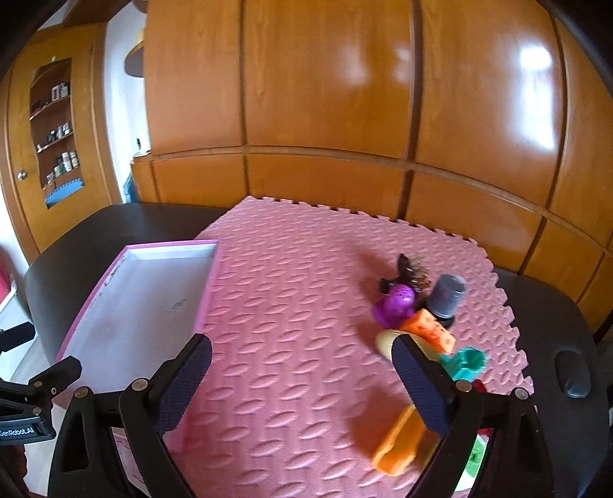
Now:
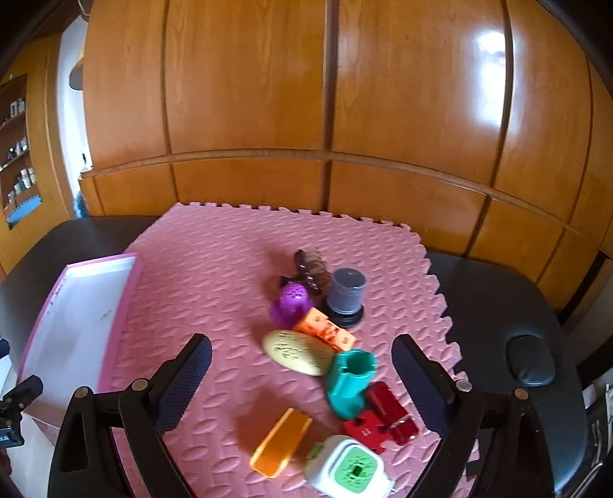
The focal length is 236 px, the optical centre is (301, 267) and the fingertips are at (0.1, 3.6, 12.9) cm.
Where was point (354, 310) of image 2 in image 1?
[450, 315]
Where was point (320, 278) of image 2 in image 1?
[420, 282]
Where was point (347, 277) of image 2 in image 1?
[451, 281]
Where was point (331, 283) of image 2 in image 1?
[434, 287]
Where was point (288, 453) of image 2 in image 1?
[412, 450]
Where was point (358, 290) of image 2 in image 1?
[459, 295]
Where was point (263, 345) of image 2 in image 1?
[376, 344]
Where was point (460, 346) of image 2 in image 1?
[526, 354]
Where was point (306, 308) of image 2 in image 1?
[413, 309]
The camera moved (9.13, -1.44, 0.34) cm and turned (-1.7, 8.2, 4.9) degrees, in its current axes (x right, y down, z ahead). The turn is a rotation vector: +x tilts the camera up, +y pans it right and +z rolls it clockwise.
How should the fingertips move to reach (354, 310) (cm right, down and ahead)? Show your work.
Match in image 1: (450, 315)
Lens distortion: too large to triangulate
Depth by eye ≈ 27.0 cm
Right of the camera ≈ 6.2 cm
Down from the camera ≈ 5.1 cm
From the fingertips = (right, down, depth) - fingertips = (6.2, 5.1, 27.0) - (0.1, 3.6, 12.9) = (6.1, 1.5, 14.1) cm
Between the fingers? no
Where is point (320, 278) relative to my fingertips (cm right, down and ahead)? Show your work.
Match in image 1: (420, 282)
Lens distortion: too large to triangulate
Depth by eye ≈ 29.3 cm
Right of the camera = (x - centre x) * depth / focal length = (320 - 301) * 29.3 / 236 = 2.4 cm
Down from the camera = (y - centre y) * depth / focal length = (278 - 267) * 29.3 / 236 = 1.4 cm
From the fingertips = (right, down, depth) - fingertips = (2.4, 1.4, 29.3) - (0.1, 3.6, 12.9) = (2.3, -2.2, 16.4) cm
Between the fingers? no
